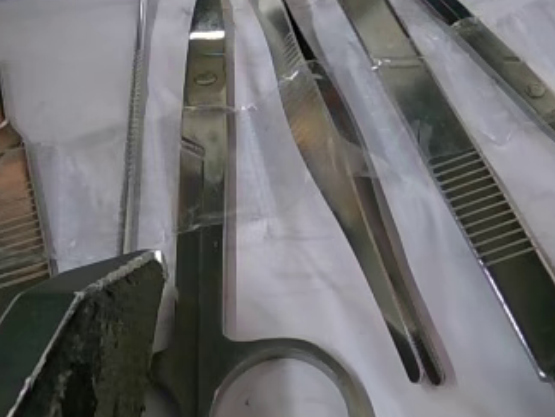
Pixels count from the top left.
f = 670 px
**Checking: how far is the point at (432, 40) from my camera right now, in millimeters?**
141 millimeters

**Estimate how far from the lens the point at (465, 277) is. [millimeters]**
102 millimeters

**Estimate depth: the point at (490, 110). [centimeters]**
12.5 centimeters

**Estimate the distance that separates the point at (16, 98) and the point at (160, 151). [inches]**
1.5 inches

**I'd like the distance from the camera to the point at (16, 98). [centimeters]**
14.3 centimeters

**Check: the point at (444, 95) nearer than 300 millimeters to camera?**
Yes

